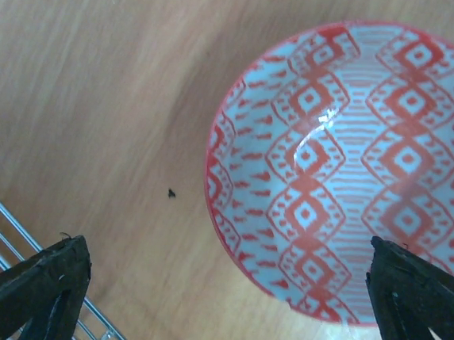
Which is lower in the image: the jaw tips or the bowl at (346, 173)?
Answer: The jaw tips
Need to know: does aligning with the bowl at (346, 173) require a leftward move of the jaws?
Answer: No
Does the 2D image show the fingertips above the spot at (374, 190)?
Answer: No
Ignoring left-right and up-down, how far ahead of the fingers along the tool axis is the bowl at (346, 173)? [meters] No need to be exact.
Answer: 0.07 m
